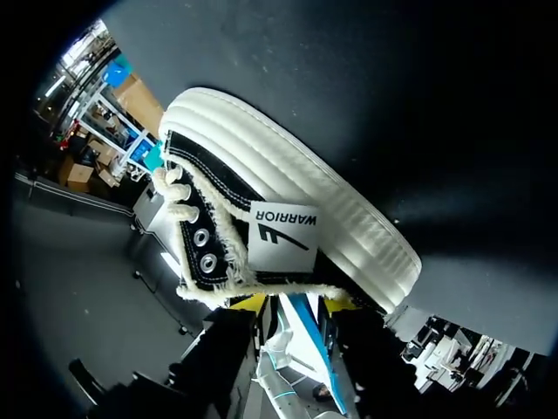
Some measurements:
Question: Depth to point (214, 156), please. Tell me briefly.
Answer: Relative to the camera, point (214, 156) sits at a depth of 9.2 cm.

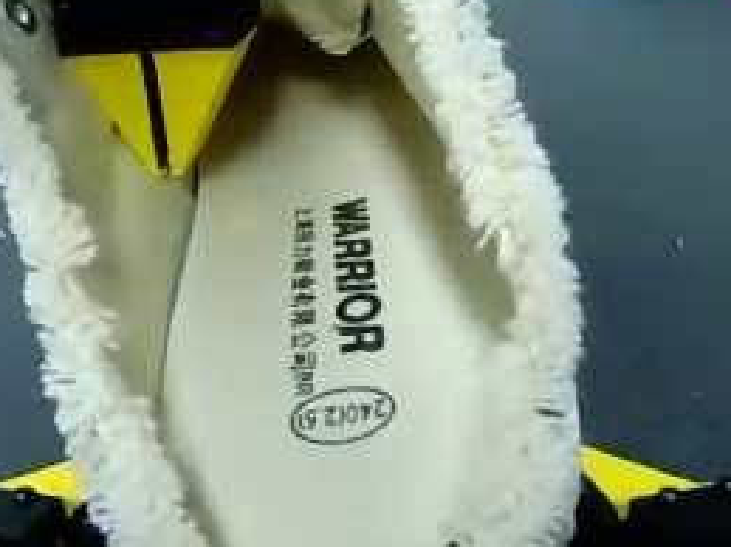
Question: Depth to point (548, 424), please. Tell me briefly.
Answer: Relative to the camera, point (548, 424) sits at a depth of 6.9 cm.

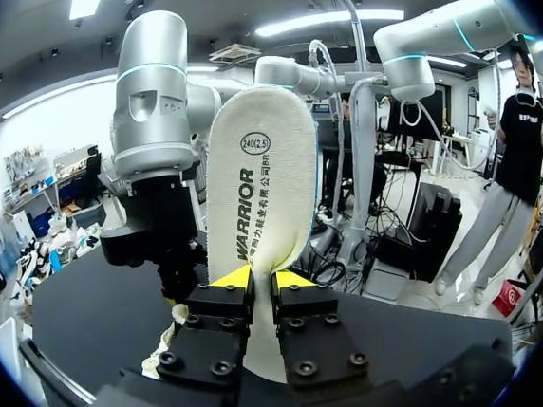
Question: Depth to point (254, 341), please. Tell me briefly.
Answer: Relative to the camera, point (254, 341) sits at a depth of 10.9 cm.

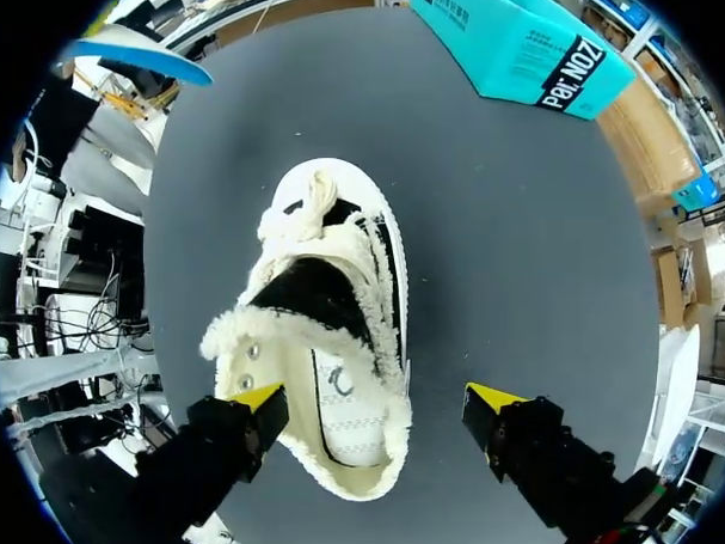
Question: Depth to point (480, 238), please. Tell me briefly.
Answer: Relative to the camera, point (480, 238) sits at a depth of 20.6 cm.

